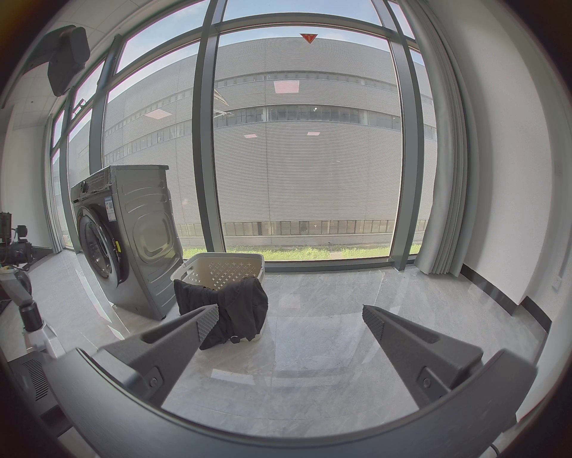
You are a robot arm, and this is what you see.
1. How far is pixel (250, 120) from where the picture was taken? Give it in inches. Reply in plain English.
In this image, the depth of pixel (250, 120) is roughly 34.8 inches.
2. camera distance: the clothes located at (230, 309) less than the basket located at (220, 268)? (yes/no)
Yes.
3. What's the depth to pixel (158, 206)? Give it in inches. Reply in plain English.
Relative to the camera, pixel (158, 206) sits at a depth of 27.8 inches.
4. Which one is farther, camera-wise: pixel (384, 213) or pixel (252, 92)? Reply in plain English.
Comparing pixel (384, 213) with pixel (252, 92), the object at greater depth is pixel (384, 213).
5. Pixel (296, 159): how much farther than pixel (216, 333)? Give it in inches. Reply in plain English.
The depth of pixel (296, 159) exceeds that of pixel (216, 333) by 18.9 inches.
